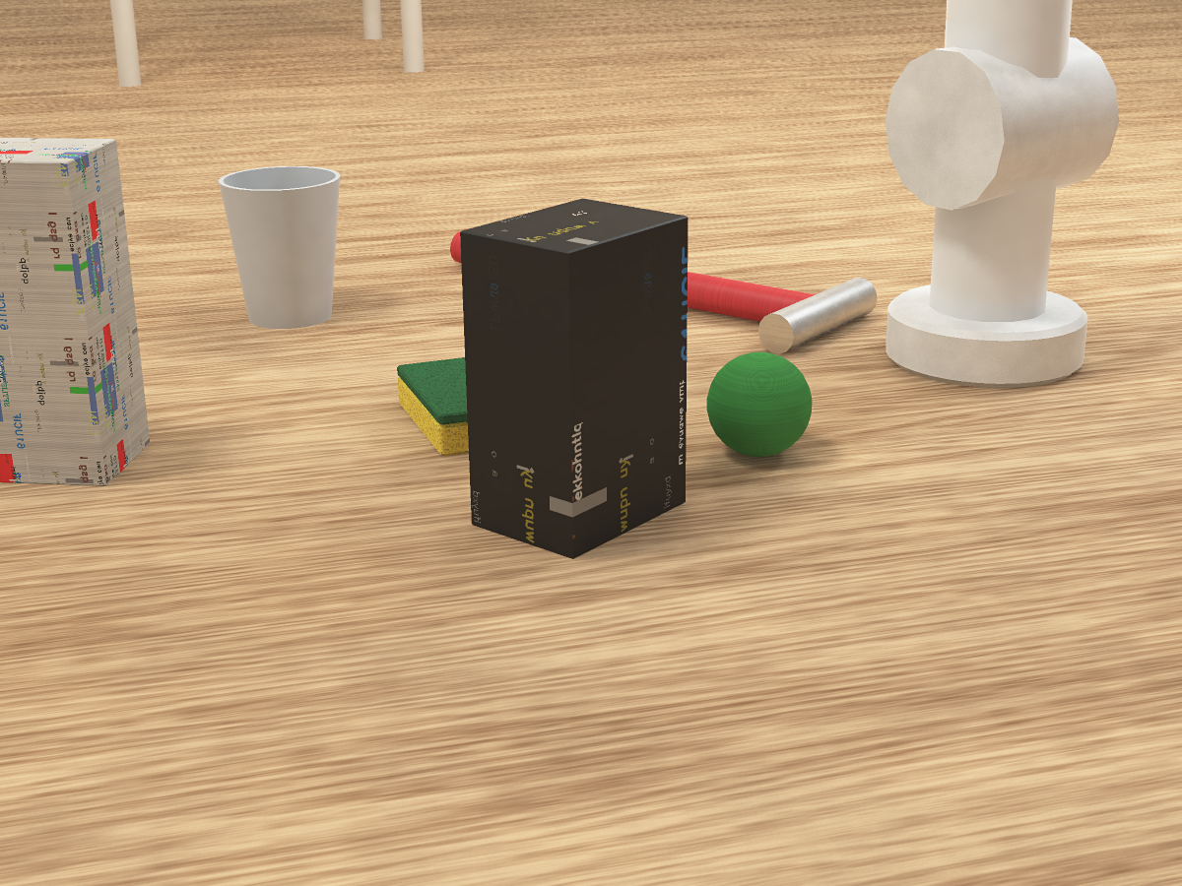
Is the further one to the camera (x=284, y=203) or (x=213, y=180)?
(x=213, y=180)

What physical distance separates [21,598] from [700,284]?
55.5 cm

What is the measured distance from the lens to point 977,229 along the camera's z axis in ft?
3.29

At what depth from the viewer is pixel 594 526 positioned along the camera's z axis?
79.0 centimetres

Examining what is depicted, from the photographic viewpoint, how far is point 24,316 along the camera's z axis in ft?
2.78

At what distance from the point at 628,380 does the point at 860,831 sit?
279 mm

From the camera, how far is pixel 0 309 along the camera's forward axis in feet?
2.78

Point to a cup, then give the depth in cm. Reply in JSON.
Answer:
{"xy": [284, 241], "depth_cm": 111.4}

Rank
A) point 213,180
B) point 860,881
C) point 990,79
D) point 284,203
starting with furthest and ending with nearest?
point 213,180
point 284,203
point 990,79
point 860,881

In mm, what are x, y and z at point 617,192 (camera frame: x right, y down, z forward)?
(24, -233, 1545)

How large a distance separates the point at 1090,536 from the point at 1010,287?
0.822 ft

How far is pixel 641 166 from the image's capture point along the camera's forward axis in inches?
65.19

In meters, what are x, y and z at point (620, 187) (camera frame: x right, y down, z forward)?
(0.027, -0.240, 1.565)

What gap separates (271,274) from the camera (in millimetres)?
1125

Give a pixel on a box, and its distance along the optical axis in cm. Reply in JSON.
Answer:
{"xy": [575, 371], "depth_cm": 75.3}

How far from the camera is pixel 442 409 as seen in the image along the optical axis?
0.91m

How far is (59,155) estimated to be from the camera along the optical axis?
83.2 centimetres

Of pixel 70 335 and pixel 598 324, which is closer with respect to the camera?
pixel 598 324

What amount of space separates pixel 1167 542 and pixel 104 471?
537 millimetres
